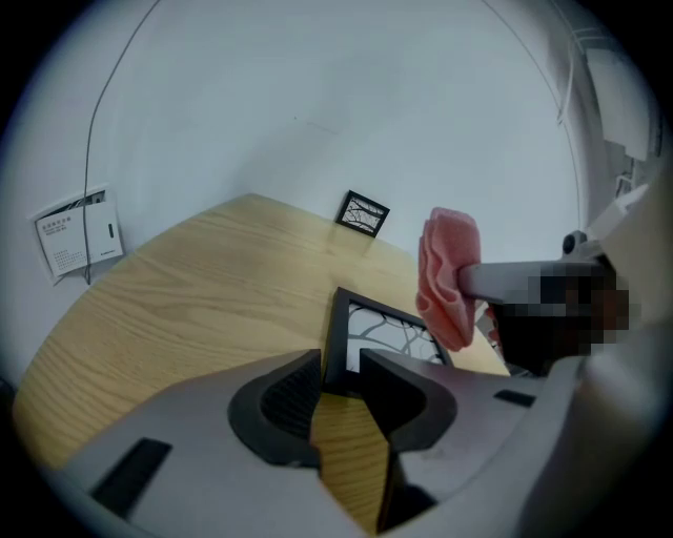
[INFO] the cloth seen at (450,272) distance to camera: 10.4 cm
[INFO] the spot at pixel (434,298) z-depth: 9.8 cm
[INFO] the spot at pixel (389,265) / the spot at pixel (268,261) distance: 27.4 cm
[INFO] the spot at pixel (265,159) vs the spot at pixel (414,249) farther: the spot at pixel (414,249)
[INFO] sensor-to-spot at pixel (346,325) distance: 14.2 cm
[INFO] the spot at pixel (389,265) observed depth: 36.6 cm
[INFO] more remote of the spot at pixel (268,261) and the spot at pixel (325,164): the spot at pixel (325,164)
